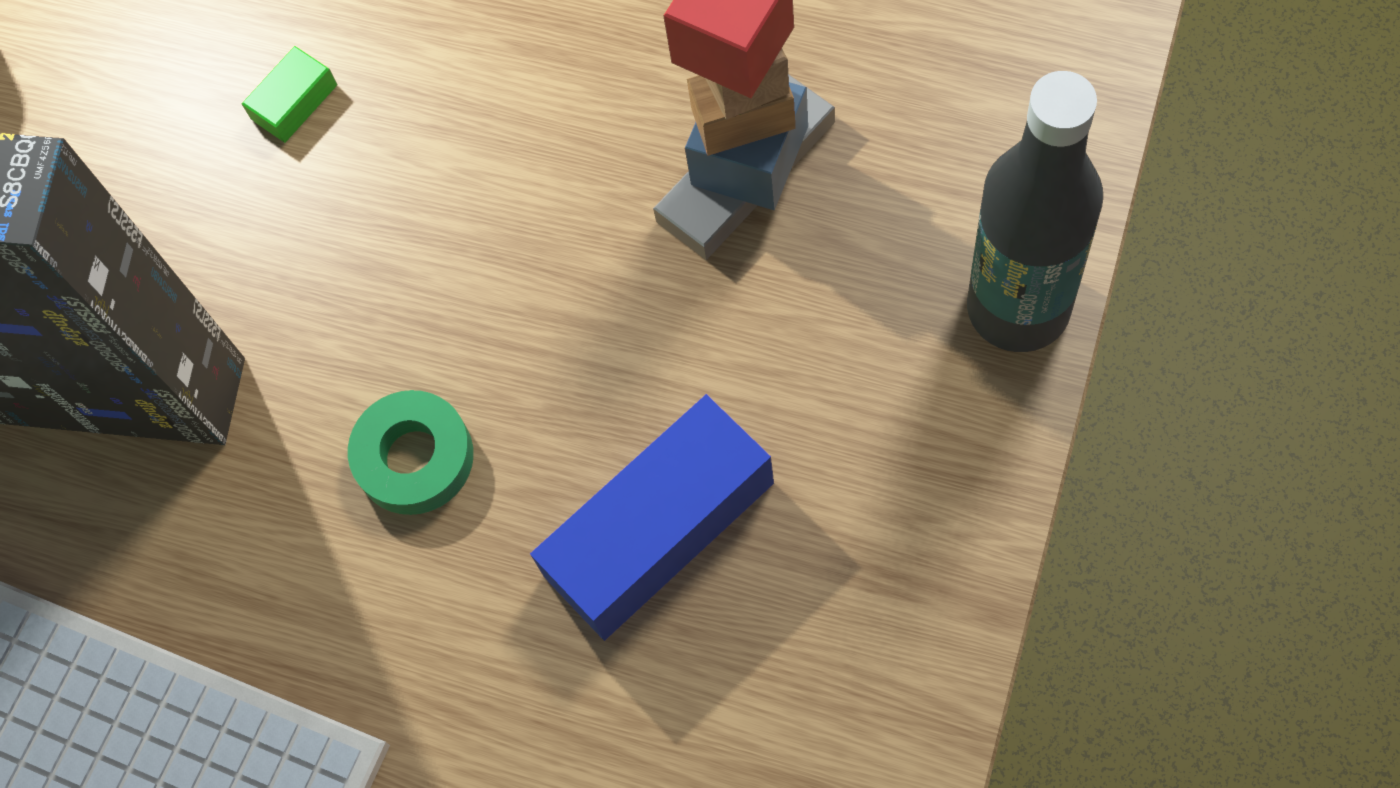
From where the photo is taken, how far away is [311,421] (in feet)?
3.437

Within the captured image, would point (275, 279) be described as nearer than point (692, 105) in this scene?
No

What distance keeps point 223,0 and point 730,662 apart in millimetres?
543

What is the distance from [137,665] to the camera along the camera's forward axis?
98.5cm

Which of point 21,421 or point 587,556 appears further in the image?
point 21,421

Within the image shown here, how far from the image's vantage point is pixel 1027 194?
87.9cm

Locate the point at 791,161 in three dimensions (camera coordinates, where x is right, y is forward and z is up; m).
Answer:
(0.053, 1.053, 0.136)

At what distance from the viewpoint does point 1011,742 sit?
68.24 inches

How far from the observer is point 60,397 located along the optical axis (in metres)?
0.999

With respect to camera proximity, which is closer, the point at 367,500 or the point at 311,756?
the point at 311,756

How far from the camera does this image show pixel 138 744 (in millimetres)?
970

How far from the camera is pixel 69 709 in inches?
38.55

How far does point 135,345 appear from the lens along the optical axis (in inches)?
35.95

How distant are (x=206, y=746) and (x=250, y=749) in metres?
0.023

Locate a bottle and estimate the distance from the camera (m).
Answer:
(1037,221), 0.889 m

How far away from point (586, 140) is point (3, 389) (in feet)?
1.198

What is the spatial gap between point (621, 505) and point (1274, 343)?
3.609 feet

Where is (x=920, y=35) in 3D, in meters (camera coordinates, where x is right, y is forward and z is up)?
(0.135, 1.109, 0.220)
